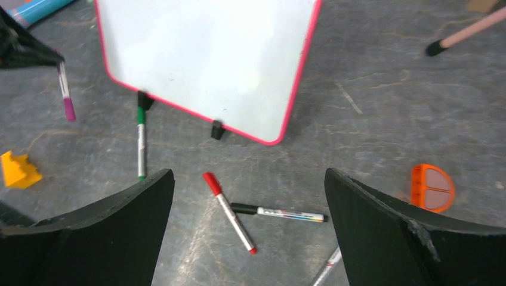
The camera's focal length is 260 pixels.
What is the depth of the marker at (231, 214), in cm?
38.6
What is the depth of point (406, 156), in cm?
37.2
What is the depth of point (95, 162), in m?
0.457
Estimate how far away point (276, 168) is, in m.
0.399
